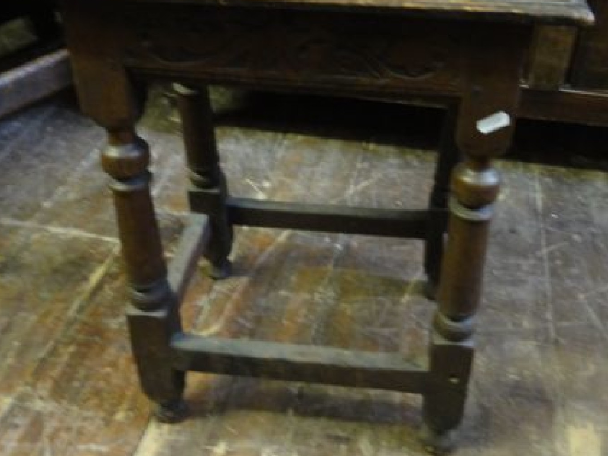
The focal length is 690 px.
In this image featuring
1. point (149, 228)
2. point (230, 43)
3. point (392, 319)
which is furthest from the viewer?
point (392, 319)

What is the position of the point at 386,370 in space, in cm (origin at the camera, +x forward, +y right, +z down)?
(103, 12, 21)

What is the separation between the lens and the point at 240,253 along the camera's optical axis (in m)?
1.50

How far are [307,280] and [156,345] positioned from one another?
0.43 meters

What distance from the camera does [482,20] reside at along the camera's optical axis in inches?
28.4

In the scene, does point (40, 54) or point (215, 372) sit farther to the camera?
point (40, 54)

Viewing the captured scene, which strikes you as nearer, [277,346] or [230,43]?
[230,43]

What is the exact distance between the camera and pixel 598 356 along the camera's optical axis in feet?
4.10

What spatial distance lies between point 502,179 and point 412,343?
0.66 m

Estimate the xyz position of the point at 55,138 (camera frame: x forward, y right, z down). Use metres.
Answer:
(1.92, -0.67, -0.24)

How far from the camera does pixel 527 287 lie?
1405 millimetres

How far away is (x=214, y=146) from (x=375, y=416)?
1.89 ft

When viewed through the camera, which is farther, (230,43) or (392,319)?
(392,319)

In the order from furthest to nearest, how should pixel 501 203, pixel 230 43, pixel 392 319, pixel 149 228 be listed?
pixel 501 203, pixel 392 319, pixel 149 228, pixel 230 43

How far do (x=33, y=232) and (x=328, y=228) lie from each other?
2.23ft

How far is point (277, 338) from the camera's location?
1.30m

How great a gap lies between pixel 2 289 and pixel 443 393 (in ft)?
2.93

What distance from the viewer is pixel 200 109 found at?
1.26m

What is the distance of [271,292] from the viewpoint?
140 centimetres

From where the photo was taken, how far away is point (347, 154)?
1844 mm

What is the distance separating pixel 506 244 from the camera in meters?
1.52

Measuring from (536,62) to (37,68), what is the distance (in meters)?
1.22

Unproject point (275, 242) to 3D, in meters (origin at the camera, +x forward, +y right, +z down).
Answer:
(1.53, -0.06, 0.03)
